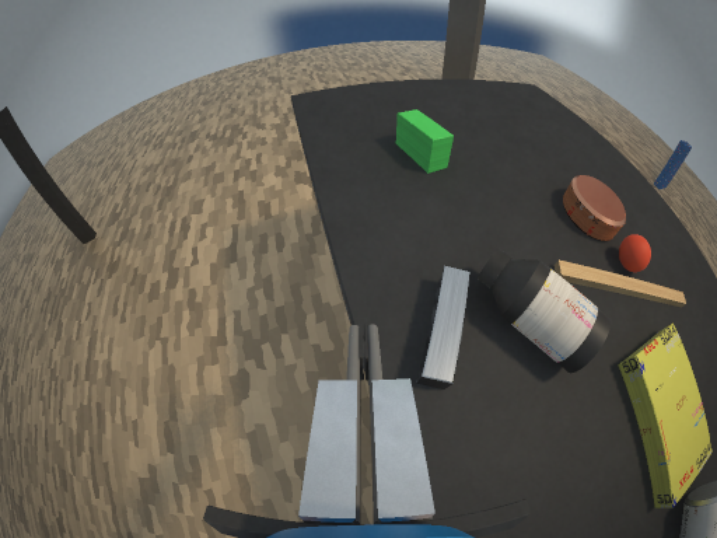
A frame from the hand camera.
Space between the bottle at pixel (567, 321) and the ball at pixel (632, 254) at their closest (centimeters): 11.5
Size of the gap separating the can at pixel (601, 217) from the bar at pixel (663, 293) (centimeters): 4.9
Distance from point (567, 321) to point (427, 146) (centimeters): 22.4
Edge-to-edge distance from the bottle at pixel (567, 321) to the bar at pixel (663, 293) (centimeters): 3.6
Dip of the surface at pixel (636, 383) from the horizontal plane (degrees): 89
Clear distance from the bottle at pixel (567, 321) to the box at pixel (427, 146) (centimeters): 13.8
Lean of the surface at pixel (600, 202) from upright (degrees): 90
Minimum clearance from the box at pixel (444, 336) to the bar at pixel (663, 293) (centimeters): 10.2
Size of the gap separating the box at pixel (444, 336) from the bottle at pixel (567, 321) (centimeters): 0.6
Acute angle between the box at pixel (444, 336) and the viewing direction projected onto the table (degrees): 21
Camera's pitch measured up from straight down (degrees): 33
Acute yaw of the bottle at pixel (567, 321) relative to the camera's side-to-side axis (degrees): 46
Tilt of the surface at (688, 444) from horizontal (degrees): 0
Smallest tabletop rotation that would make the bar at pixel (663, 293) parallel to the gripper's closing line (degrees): 14
